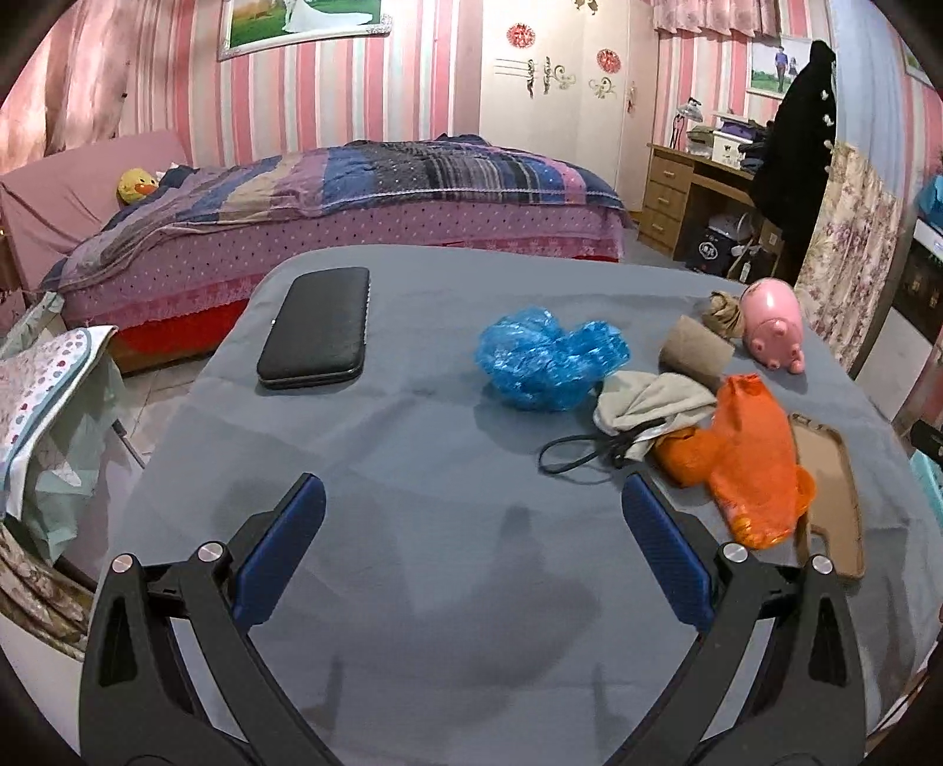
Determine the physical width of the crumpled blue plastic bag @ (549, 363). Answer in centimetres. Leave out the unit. 5.5
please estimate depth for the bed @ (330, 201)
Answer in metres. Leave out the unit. 0.869
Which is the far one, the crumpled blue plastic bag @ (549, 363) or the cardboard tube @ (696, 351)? cardboard tube
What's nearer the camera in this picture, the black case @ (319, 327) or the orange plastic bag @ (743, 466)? orange plastic bag
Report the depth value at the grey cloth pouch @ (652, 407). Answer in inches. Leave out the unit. 7.7
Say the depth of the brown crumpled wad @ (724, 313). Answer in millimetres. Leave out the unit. 288
